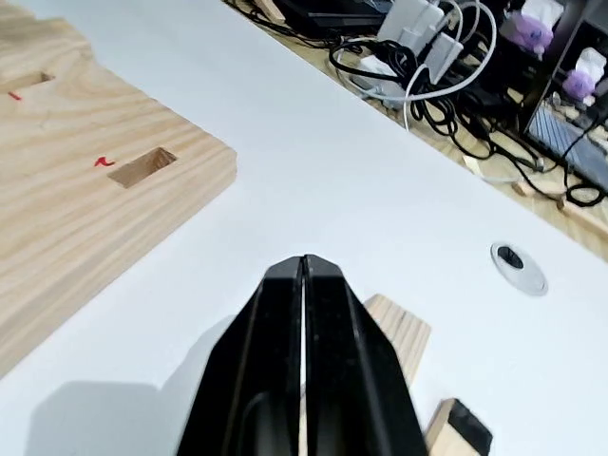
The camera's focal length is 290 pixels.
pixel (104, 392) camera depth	10.9 centimetres
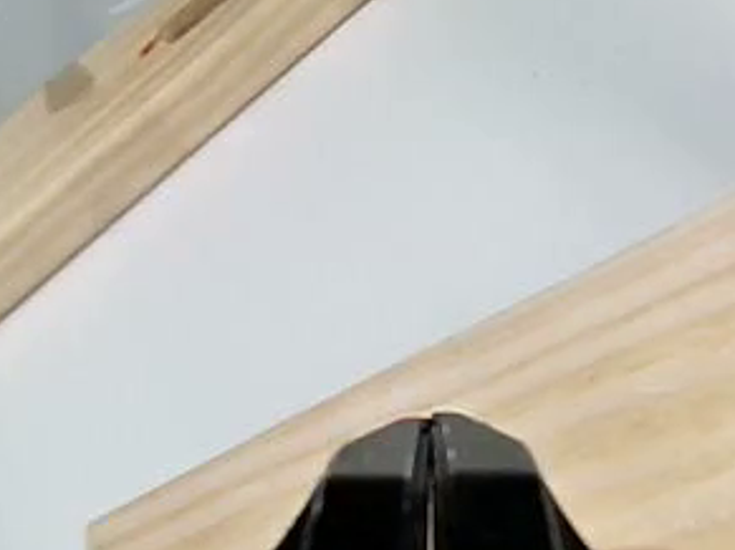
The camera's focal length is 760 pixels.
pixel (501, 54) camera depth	22.5 centimetres
